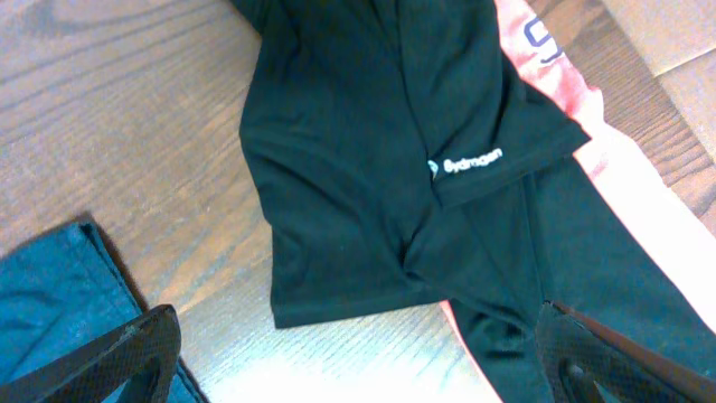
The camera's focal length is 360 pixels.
1. How far to the side of the end effector does the pink-red garment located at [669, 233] lie? I need it in inches.
Right: 11.5in
2. Along the approach vector, what's the offset from the TCP to the navy fabric located at [68, 300]? I need it in inches.
Roughly 5.9in
3. Estimate the left/right move needed to align the gripper with the navy fabric located at [68, 300]. I need it in inches.
Left: 8.9in
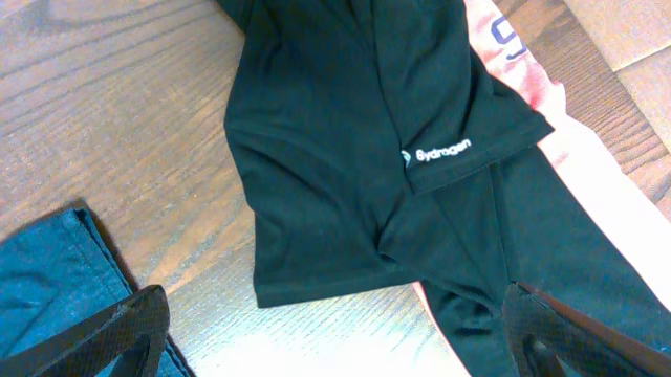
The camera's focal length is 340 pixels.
4. How far to the side of the end effector does the small white logo located at [425, 156] lie? I need it in inches.
Right: 3.2in
5. Along the approach vector, what's the offset from the TCP to the small white logo located at [425, 156]? I need it in inches.
Roughly 8.5in
6. Estimate the left/right move needed to align the gripper with the pink-red garment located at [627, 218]. I need it in inches.
Right: 11.4in
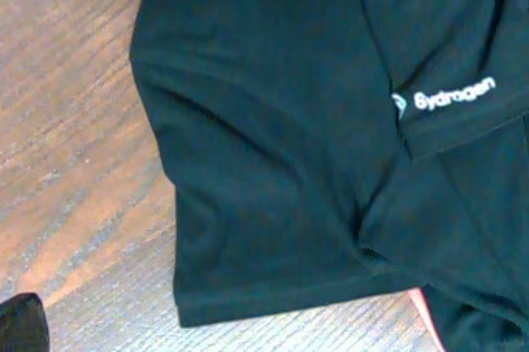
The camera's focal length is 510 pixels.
7. How far to the side of the end effector does the small white logo located at [427, 103] lie? I need it in inches.
Right: 3.2in
8. Along the approach vector, what's the offset from the TCP to the small white logo located at [427, 103]? I need it in inches.
Roughly 8.4in
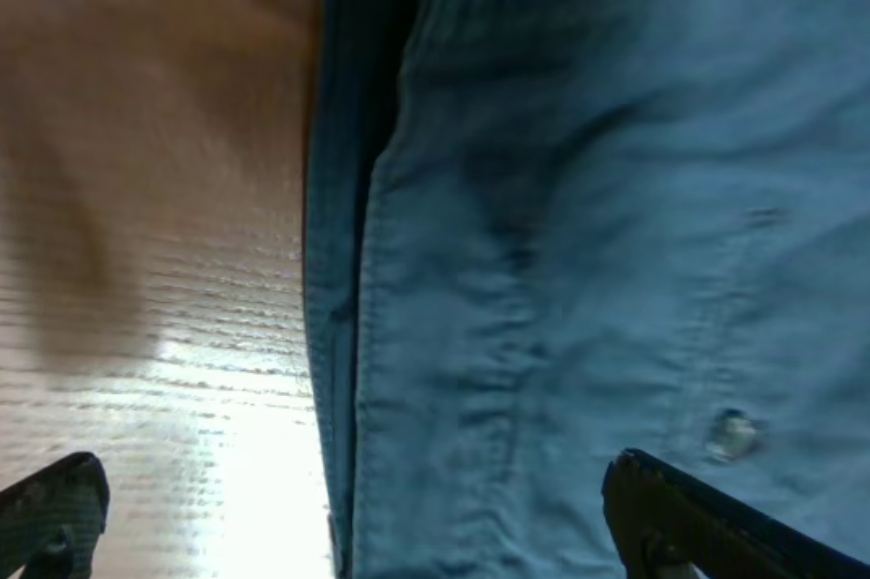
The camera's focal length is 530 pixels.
9. How far to the side of the end effector does the navy fabric located at [590, 284] lie? I need it in inches.
Right: 2.6in
10. Along the approach vector, what's the offset from the TCP to the navy fabric located at [590, 284]? I need it in inches.
Roughly 2.6in
